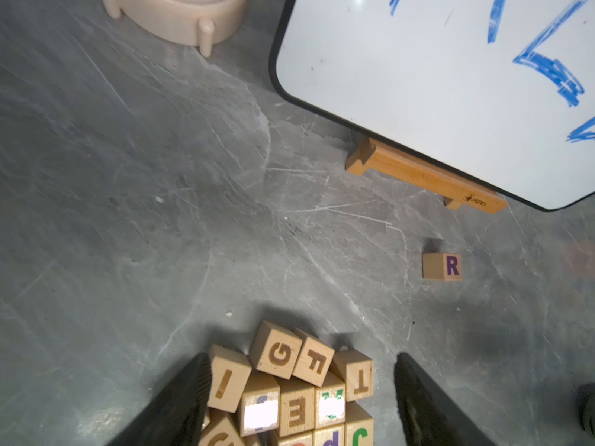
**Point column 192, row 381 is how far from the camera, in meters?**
Point column 192, row 381 appears at a camera distance of 0.077 meters.

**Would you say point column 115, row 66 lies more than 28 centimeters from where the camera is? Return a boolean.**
false

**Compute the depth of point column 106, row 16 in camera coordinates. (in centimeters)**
The distance from the camera to point column 106, row 16 is 20.5 centimeters.

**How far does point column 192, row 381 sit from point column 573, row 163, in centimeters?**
Straight-line distance, point column 573, row 163 to point column 192, row 381: 38.7 centimeters.

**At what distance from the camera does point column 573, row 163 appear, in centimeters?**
Point column 573, row 163 appears at a camera distance of 25.5 centimeters.

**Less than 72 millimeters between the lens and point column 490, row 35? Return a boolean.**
false

